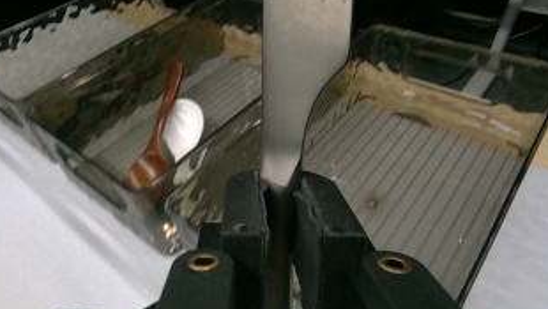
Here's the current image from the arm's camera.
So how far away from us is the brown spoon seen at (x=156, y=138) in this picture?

Roughly 342 millimeters from the viewpoint.

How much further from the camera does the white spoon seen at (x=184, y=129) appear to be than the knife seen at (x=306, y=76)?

The gap is 267 millimeters.

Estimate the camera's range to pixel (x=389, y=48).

Estimated at 369 millimeters.

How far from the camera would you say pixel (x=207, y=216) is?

I'd estimate 291 millimeters.

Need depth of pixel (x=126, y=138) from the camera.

Pixel (x=126, y=138) sits about 381 millimeters away.

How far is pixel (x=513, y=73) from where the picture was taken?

316 millimeters or so.

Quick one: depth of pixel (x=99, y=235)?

The camera is 294 millimeters from pixel (x=99, y=235).

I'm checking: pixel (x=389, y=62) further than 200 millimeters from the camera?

Yes.

